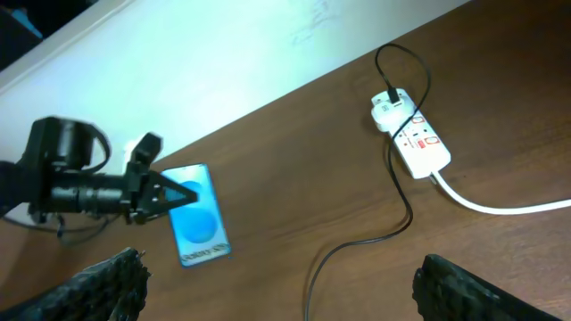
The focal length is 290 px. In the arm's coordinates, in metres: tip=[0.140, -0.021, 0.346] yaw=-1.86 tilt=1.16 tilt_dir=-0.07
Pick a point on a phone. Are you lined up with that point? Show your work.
Phone: at (198, 218)
Going straight down, the gripper lands: below the picture
Offset right in the picture ≈ -0.261 m
Offset up in the picture ≈ 0.180 m
Picture right, in the arm's axes = (cos(yaw), sin(yaw)) = (cos(-1.86), sin(-1.86)) = (-0.285, -0.958)
Picture up, in the arm's axes = (-sin(yaw), cos(yaw)) = (0.958, -0.285)
Move = offset right × picture right + offset up × picture up = -0.261 × (-0.285, -0.958) + 0.180 × (0.958, -0.285) = (0.247, 0.199) m
Target = tip + move = (0.140, -0.021) + (0.247, 0.199) = (0.387, 0.178) m
Distance to move = √(0.247² + 0.199²) = 0.317 m
Lined up (within 0.02 m)? 0.317 ≥ 0.02, so no
